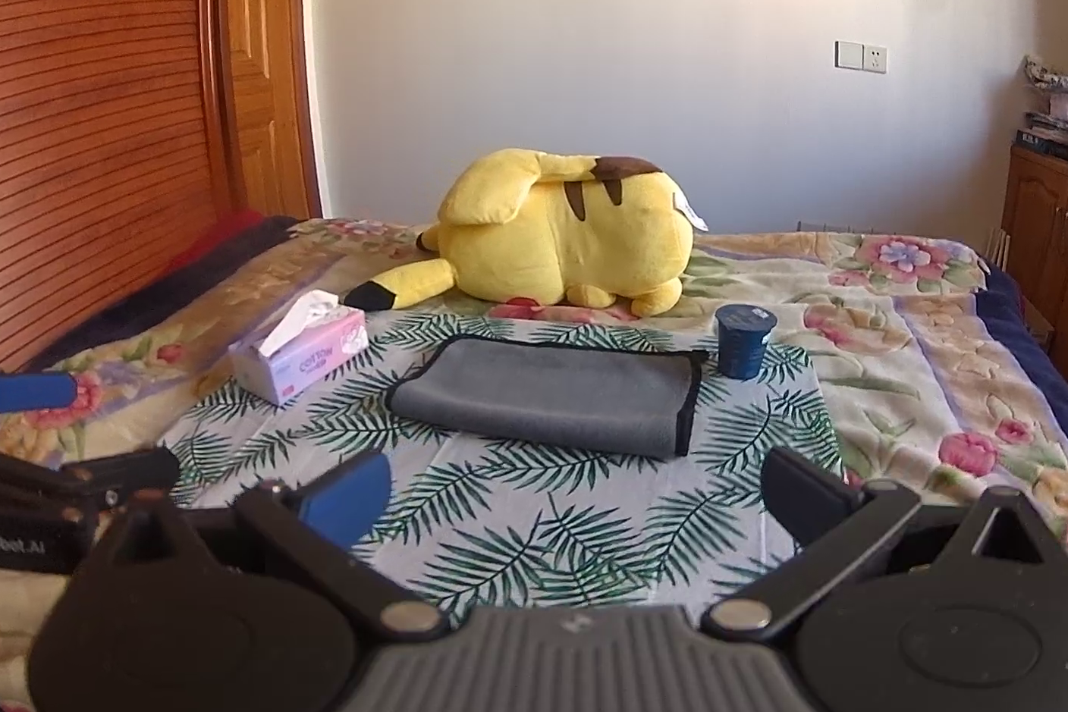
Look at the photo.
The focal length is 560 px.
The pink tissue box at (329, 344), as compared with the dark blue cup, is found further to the left in the image.
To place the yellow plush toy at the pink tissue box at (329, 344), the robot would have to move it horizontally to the left in the image.
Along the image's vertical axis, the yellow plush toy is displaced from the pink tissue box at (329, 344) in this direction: up.
